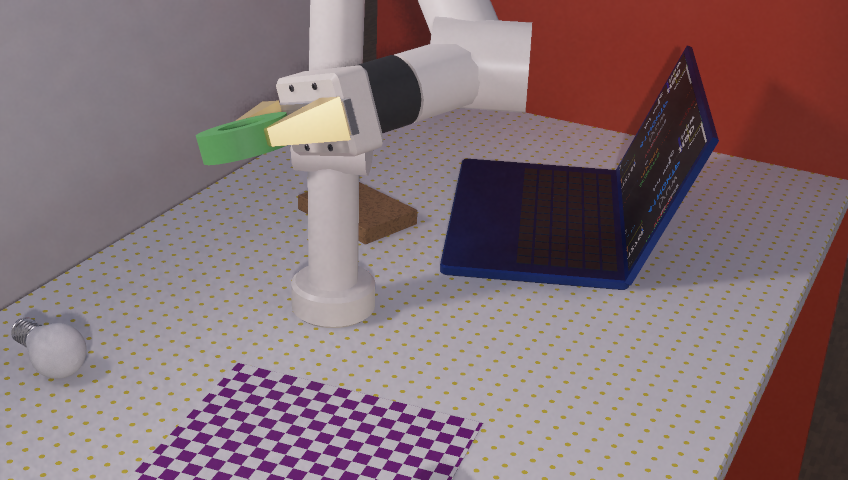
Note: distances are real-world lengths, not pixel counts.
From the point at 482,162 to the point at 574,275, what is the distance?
0.315 m

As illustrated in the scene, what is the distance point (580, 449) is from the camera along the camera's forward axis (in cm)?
104.8

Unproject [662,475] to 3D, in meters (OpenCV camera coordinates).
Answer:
(0.203, 0.201, 1.020)

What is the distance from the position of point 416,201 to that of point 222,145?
739 millimetres

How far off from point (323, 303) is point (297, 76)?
1.371ft

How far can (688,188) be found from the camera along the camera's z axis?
1242mm

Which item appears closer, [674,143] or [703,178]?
[674,143]

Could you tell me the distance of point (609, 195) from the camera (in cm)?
149.4

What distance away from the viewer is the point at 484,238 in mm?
1378

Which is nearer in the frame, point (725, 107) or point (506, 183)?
point (506, 183)

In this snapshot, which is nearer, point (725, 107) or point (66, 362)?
point (66, 362)

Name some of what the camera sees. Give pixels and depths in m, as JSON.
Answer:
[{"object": "laptop", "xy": [583, 203], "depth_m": 1.472}]

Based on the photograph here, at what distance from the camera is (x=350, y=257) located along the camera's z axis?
1201mm

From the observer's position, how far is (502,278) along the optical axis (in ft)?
4.310

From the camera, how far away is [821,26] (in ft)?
5.028

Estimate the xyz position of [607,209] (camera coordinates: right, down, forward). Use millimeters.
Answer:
(223, -37, 1457)

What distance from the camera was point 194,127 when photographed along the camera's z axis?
159.6 centimetres

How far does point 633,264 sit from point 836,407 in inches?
62.16
